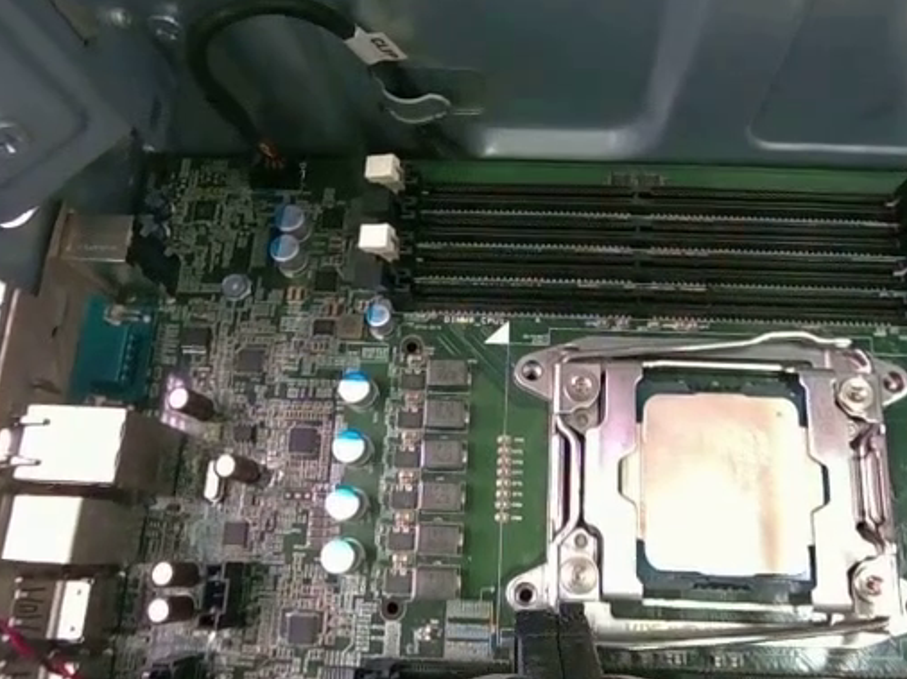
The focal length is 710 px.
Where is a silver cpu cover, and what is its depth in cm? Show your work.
Location: (712, 481)
Endpoints: (719, 339), (721, 642)
Apparent size = sqrt((721 - 719)**2 + (642 - 339)**2) = 303 px
True size ~ 7.4 cm
Depth = focal length * true size / apparent size = 710 * 7.4 / 303 = 17.3 cm
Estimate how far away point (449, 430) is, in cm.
18.0
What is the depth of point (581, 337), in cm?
18.9
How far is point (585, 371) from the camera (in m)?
0.181
